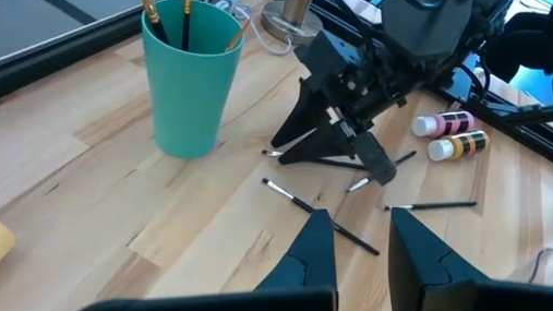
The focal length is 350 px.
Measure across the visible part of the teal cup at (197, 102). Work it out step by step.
Physical size ≈ 13.4 cm
Opposite edges: (191, 10), (201, 156)
Size in the image = √((201 - 191)² + (156 - 10)²) = 146 px
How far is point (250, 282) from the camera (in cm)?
29.8
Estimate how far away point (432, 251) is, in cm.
7.8
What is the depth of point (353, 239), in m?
0.357
